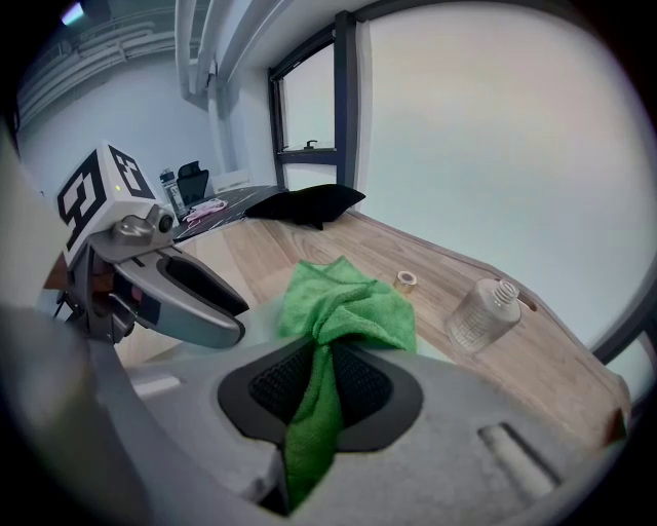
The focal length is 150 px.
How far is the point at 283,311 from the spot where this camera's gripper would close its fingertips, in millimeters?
37

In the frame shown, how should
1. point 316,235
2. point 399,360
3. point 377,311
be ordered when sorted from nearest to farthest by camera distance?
1. point 399,360
2. point 377,311
3. point 316,235

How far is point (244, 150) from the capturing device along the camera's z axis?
1164 mm

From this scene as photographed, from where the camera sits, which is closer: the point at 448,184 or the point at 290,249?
the point at 290,249

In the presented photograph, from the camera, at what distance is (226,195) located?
0.871 metres

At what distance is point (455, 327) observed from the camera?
0.149 m

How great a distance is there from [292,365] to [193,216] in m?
0.825

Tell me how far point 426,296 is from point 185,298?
0.946ft

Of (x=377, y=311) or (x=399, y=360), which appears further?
(x=377, y=311)

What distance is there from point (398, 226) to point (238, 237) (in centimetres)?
77.5

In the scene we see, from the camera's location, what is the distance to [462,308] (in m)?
0.144

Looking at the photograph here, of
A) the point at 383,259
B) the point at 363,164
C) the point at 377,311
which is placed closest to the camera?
the point at 377,311

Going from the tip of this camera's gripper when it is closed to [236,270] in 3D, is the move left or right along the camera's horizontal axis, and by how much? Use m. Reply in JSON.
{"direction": "left", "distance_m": 0.160}

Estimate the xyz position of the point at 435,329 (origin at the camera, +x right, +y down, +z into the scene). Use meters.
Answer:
(0.146, 0.092, 0.170)

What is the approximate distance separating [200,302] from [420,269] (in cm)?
31.7

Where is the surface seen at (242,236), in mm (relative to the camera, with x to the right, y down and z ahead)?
(-213, -59, 370)

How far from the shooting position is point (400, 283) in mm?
220

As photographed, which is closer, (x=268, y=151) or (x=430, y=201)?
(x=430, y=201)

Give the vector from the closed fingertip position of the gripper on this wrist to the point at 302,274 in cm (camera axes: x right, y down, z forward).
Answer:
(-1.6, -3.8, 4.5)

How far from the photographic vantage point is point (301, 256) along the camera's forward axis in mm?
301

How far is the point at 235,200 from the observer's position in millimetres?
740

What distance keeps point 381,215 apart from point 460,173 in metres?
0.469

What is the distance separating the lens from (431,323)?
0.178 m

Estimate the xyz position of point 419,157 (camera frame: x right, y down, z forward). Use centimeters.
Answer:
(41.5, -45.2, 55.3)

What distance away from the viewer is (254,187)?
39.83 inches

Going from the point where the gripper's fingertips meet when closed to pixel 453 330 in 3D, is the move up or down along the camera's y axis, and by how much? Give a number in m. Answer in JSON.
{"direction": "down", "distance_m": 0.035}

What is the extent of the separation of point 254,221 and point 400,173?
695 mm
